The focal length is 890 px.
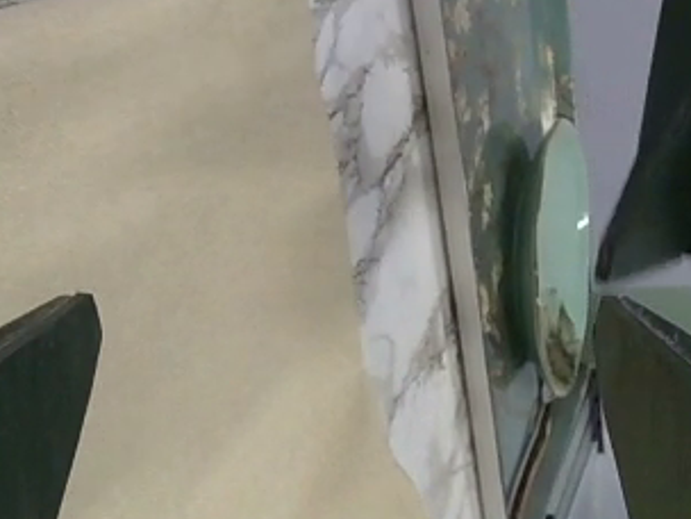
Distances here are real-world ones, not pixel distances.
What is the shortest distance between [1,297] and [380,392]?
0.759 ft

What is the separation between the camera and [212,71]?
0.28m

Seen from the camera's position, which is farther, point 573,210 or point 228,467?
point 573,210

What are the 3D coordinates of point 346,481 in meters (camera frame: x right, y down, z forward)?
(0.001, 0.091, 0.375)

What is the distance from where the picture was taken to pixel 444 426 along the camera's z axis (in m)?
0.49

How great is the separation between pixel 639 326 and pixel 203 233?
17.5 centimetres

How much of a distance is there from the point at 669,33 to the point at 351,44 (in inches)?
5.59

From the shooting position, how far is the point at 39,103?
21.5cm

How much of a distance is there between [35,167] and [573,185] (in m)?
0.50

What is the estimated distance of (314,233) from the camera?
34.8cm

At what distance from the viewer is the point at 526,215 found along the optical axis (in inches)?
22.39

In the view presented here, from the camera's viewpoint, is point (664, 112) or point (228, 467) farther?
point (228, 467)

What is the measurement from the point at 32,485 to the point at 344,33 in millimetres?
278

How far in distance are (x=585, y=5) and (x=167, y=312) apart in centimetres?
60.1

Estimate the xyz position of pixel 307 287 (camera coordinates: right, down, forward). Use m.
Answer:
(-0.014, 0.010, 0.343)

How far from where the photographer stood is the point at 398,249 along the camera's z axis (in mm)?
428

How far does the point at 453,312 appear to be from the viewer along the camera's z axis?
0.51 m

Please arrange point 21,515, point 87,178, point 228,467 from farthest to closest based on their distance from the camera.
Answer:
point 228,467, point 87,178, point 21,515

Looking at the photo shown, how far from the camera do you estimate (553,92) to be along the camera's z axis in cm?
68.0

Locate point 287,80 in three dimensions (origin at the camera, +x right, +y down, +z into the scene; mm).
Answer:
(-21, -66, 324)

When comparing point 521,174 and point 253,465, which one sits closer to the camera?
point 253,465

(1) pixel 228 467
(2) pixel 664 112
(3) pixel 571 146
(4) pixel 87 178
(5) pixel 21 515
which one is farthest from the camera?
(3) pixel 571 146

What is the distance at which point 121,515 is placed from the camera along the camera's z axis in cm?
24.7
